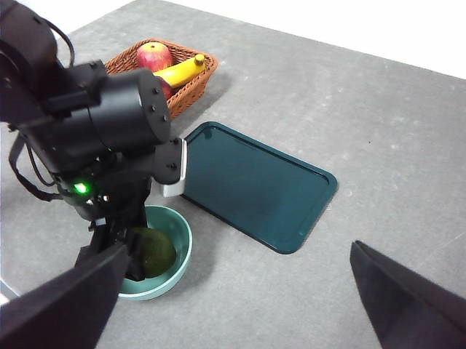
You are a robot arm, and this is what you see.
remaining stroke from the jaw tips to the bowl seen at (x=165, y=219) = 27 cm
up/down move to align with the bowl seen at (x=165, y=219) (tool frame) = Down: 14 cm
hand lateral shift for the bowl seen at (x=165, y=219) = Left: 9 cm
